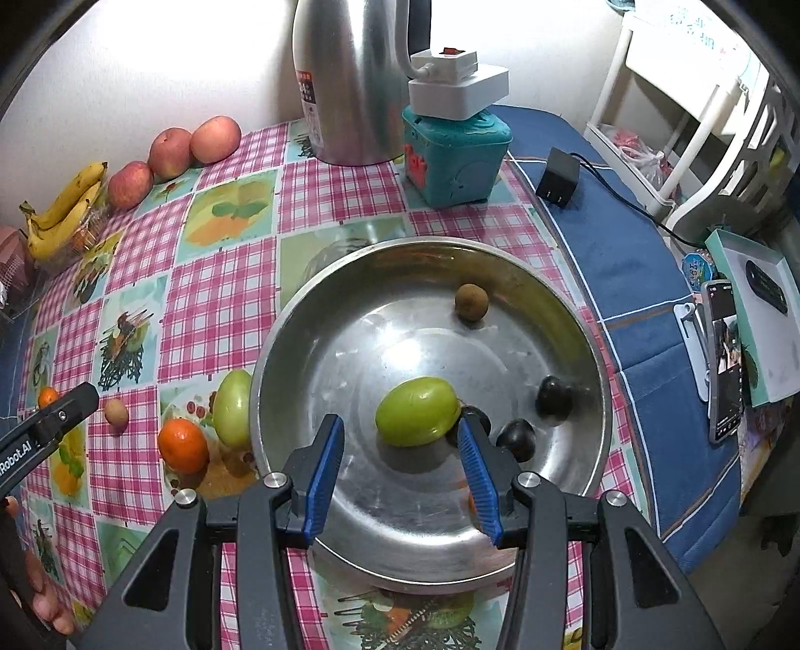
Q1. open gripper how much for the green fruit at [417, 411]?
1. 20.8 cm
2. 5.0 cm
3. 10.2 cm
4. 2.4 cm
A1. 2

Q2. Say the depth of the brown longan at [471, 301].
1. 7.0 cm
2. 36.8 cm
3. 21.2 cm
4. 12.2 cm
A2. 3

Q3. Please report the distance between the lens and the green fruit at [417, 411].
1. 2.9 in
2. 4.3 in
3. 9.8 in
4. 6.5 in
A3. 4

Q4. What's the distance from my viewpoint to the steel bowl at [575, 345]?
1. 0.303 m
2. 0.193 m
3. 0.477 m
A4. 2

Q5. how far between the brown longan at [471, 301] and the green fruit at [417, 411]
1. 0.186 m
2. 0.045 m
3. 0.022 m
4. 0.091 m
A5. 4

